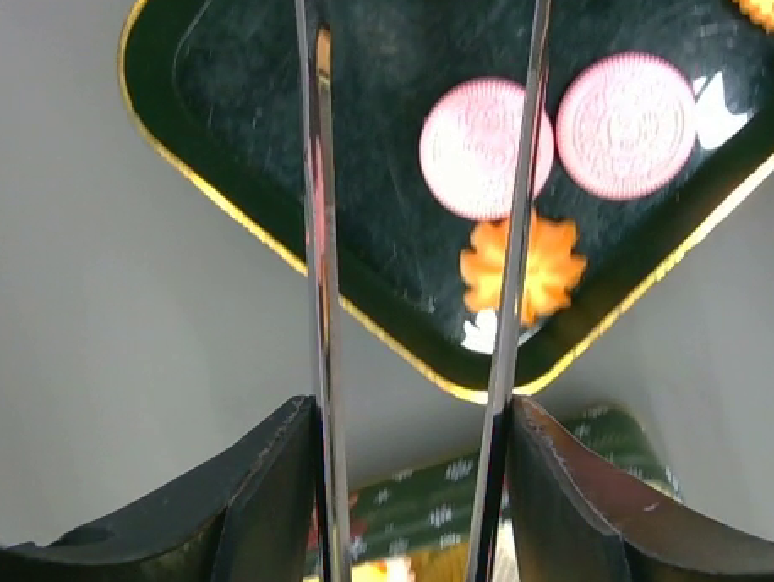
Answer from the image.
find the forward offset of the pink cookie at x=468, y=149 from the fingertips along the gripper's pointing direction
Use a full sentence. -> Counting only the direction the gripper points, the pink cookie at x=468, y=149 is ahead of the jaw tips by 106 millimetres.
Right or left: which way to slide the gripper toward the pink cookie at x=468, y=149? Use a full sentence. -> To line up with the pink cookie at x=468, y=149, the gripper must shift right.
